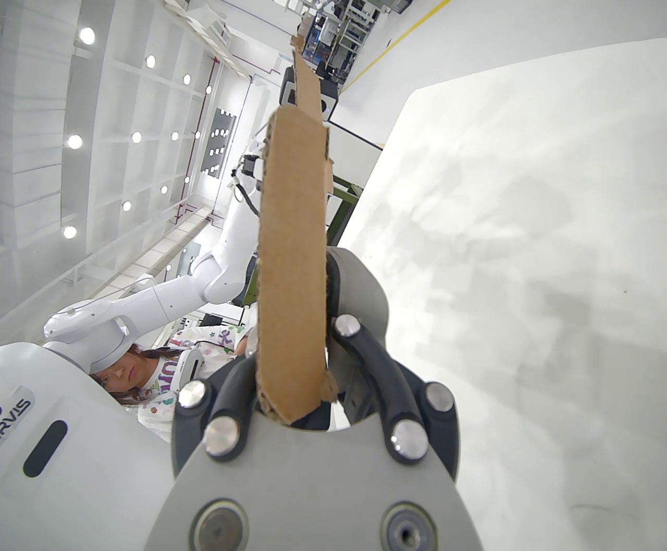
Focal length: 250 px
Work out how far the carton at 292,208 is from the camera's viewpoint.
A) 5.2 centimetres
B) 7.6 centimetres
B)
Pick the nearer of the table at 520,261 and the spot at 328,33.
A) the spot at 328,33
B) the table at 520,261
B)
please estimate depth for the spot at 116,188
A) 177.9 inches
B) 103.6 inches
A)
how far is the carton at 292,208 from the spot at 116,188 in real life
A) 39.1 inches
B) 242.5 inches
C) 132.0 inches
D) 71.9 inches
B)
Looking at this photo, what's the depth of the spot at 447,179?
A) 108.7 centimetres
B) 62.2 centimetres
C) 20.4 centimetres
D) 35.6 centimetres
D)
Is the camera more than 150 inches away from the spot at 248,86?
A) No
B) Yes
B)
